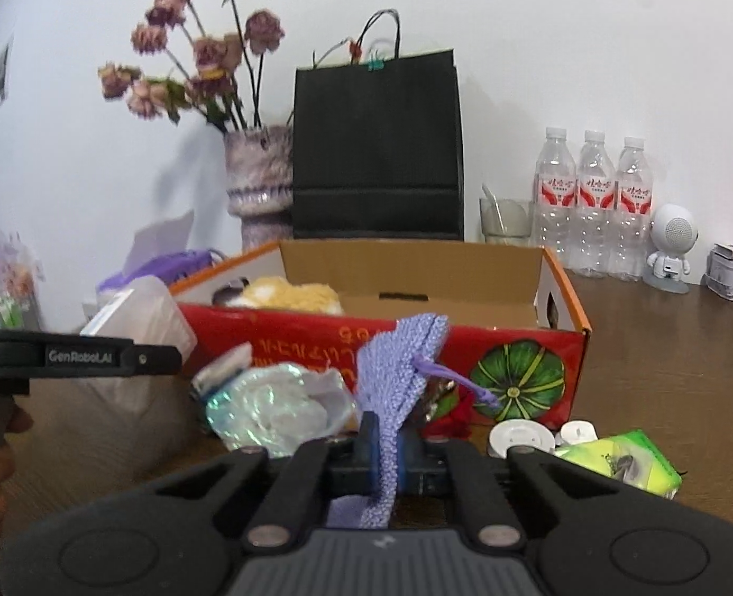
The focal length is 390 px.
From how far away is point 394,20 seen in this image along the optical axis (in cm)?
55.4

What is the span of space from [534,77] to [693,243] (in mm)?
360

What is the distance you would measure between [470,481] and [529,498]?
14 mm

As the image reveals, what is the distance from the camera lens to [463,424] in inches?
9.36

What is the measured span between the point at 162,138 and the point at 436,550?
99.7 cm

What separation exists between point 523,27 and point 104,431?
748mm

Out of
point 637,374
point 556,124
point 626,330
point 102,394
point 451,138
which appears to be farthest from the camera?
point 556,124

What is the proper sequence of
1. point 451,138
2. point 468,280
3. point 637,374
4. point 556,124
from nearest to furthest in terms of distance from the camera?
point 637,374 → point 468,280 → point 451,138 → point 556,124

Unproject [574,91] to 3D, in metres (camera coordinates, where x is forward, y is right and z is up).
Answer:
(0.499, 0.322, 0.337)

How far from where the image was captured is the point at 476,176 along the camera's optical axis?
60.7 cm

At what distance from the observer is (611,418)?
8.87 inches

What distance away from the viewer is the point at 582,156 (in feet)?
1.68

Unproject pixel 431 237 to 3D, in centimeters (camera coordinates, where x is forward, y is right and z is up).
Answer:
(54.7, 9.2, 8.5)

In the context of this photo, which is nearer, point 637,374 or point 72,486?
point 72,486

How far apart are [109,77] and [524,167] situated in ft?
2.47

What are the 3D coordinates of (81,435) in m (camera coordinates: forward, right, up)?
(0.236, -0.228, -0.102)

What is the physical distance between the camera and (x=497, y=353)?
0.701 feet

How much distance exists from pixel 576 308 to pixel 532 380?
0.06 meters

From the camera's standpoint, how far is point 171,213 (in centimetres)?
85.2

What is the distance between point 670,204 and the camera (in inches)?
18.23

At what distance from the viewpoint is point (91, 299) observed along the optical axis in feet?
3.58

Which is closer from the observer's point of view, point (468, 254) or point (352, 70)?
point (468, 254)

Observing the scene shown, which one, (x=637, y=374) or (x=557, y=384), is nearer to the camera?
(x=557, y=384)
